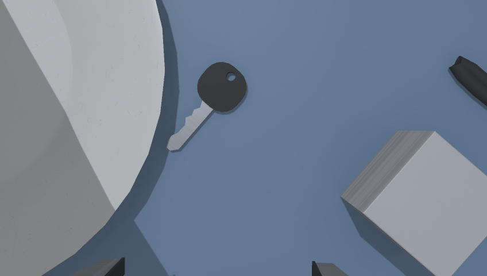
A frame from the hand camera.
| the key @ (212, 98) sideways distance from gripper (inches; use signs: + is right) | -0.2 |
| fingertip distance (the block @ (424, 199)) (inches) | 3.0 |
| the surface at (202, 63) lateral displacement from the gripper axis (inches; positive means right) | -0.4 |
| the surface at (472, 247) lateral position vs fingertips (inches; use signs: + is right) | +3.6 |
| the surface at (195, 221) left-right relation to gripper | left |
